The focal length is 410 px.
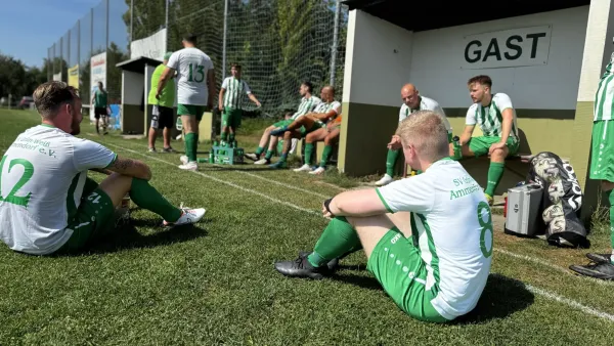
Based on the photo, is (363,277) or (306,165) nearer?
(363,277)

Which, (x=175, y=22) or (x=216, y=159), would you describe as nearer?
(x=216, y=159)

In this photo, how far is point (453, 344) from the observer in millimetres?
1812

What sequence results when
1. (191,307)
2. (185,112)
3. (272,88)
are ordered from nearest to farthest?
1. (191,307)
2. (185,112)
3. (272,88)

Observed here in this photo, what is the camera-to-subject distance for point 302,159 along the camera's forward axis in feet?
27.1

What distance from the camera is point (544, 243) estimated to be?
3580mm

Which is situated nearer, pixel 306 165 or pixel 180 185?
pixel 180 185

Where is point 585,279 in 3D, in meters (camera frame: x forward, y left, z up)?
(2.72, -1.83, -0.70)

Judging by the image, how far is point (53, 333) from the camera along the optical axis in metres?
1.74

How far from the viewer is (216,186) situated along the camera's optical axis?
5.07 m

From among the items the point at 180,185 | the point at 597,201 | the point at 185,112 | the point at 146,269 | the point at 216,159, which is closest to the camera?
the point at 146,269

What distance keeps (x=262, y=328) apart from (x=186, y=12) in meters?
15.0

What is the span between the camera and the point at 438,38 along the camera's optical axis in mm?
6965

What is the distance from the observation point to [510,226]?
381 cm

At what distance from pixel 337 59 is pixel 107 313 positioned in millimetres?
7093

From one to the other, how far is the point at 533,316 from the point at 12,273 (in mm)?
2811

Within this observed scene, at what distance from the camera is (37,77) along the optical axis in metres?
66.6

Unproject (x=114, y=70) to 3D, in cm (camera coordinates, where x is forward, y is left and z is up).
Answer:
(2127, 991, 528)

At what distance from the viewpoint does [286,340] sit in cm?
178

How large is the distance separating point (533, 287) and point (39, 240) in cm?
302

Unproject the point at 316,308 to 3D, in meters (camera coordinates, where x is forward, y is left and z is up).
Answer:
(2.07, -0.05, -0.68)

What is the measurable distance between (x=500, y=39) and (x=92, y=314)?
639 cm

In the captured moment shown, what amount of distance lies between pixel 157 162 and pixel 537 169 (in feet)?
18.2
